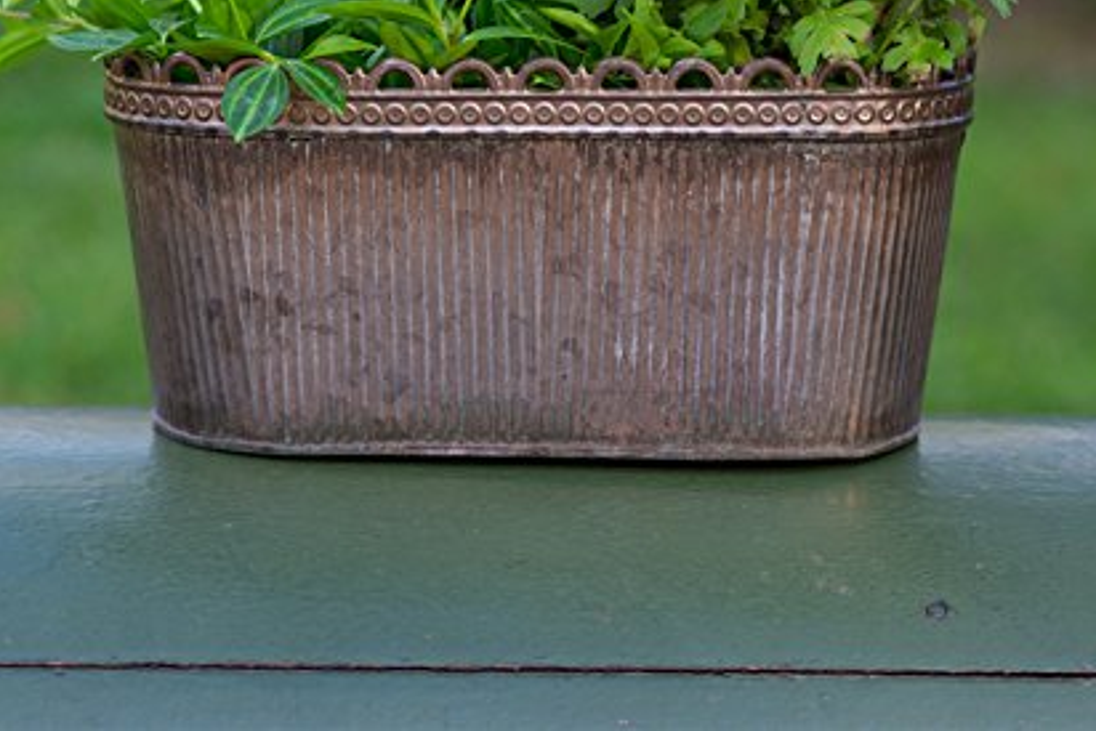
The depth of the ribbed metal pot at <538, 259> is 1.3 metres.
Relative to the camera, the scalloped rim detail at <562, 102> sits at a depth of 1.2 metres.
Along its longest axis, the scalloped rim detail at <562, 102> measures 0.3 metres.
The actual length of the ribbed metal pot at <538, 259> is close to 0.3 metres.
